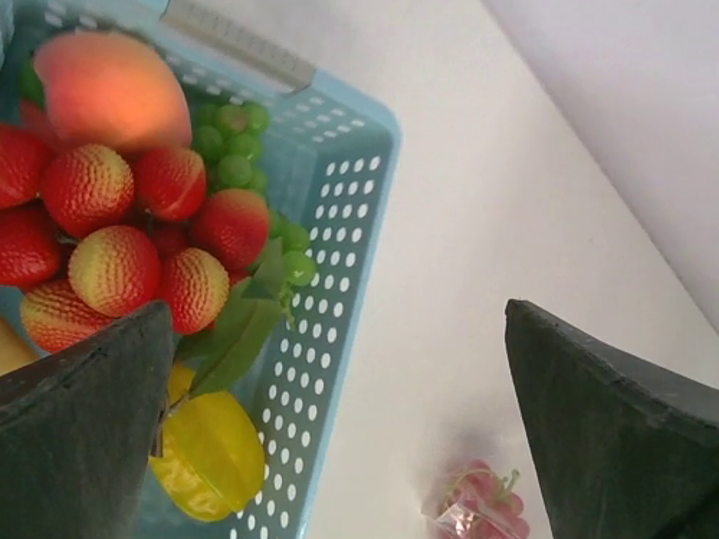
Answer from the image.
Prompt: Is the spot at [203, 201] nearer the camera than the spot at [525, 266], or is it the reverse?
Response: The spot at [203, 201].

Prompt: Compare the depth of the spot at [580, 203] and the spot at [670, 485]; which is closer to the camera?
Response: The spot at [670, 485].

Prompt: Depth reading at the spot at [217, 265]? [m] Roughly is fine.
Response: 0.26 m.

